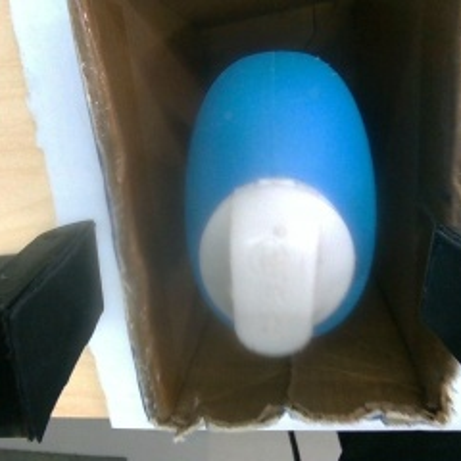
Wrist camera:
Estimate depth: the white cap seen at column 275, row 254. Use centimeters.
roughly 6.7 cm
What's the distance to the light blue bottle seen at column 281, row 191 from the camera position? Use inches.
roughly 2.7 in
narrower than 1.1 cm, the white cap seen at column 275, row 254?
no
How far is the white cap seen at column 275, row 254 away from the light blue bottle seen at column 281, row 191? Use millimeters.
roughly 11 mm
